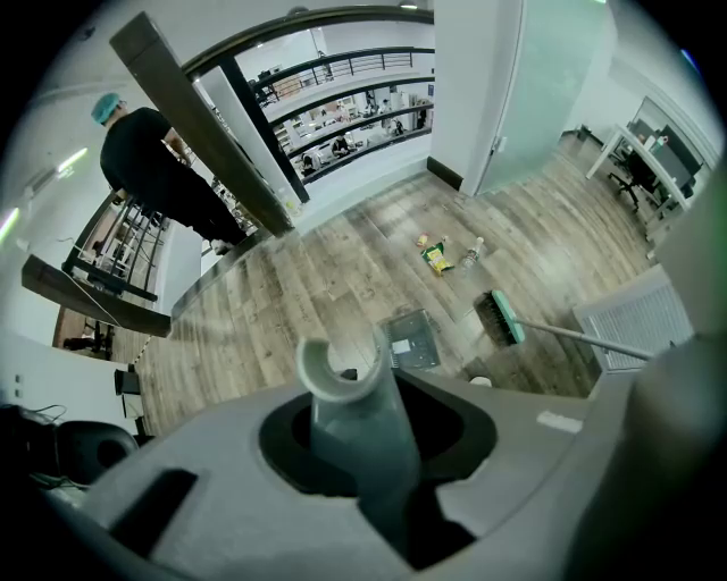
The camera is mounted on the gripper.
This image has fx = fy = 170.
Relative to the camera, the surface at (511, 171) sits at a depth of 85.2 cm.
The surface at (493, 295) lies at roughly 64.3 cm from the camera.
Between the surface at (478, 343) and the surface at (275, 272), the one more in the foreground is the surface at (478, 343).
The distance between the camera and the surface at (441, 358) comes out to 68.2 cm.
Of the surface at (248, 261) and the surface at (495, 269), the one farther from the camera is the surface at (248, 261).
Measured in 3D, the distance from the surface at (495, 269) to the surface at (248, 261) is 152.8 cm.
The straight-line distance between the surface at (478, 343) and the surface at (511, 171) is 120.0 cm.
